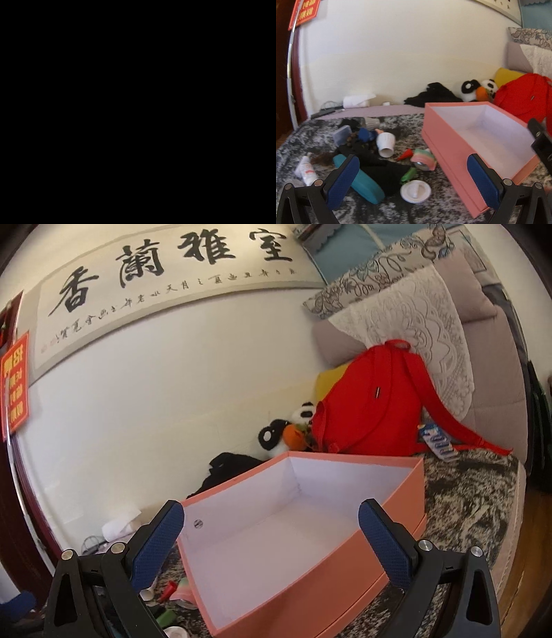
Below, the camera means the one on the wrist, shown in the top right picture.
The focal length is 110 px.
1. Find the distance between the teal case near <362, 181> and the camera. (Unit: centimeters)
19.1 cm, roughly.
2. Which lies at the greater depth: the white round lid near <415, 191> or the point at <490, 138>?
The point at <490, 138> sits farther back.
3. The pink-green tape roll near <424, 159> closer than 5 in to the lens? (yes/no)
No.
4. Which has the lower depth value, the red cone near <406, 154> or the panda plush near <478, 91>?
Pretty sure it's the red cone.
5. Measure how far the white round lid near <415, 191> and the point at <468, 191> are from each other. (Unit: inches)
4.4 in
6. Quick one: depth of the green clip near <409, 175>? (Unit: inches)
It's 9.8 in away.
